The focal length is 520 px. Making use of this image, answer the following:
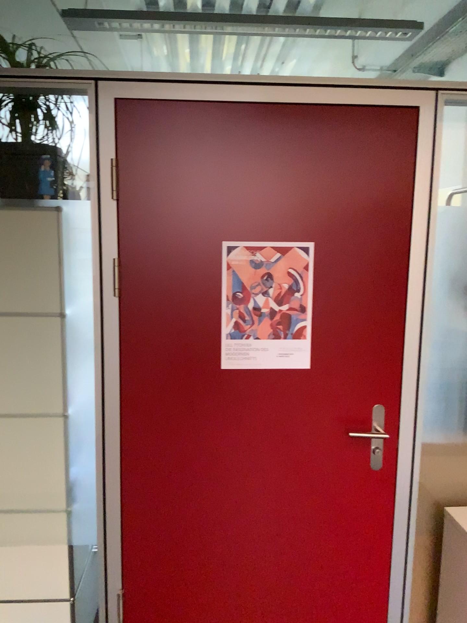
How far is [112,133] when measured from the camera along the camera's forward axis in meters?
1.58

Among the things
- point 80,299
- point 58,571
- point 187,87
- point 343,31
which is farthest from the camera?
point 343,31

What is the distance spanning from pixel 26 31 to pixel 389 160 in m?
2.00

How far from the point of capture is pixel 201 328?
66.3 inches

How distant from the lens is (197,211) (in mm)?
1630

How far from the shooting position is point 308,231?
1.67 meters

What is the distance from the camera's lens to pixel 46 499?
6.01ft

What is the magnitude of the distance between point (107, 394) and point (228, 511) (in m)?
0.58

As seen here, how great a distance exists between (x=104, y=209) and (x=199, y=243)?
31 centimetres

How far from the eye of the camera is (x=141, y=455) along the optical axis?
5.65 ft

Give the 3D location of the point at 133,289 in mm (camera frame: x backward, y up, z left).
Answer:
(-1648, 48, 315)

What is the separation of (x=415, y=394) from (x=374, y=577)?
0.66 meters

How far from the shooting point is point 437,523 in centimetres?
192

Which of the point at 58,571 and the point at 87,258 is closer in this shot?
the point at 87,258

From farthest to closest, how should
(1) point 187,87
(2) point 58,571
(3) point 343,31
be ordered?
(3) point 343,31, (2) point 58,571, (1) point 187,87

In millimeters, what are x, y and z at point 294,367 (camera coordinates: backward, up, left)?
(-1722, -209, -206)

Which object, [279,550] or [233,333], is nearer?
[233,333]

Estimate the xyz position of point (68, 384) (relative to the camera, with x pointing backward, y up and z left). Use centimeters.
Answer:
(-178, -27, 56)

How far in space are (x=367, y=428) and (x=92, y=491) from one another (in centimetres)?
99

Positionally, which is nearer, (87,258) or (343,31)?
(87,258)

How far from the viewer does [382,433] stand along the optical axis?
5.83 feet

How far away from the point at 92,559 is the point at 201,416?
703 millimetres

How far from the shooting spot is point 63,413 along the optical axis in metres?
1.79
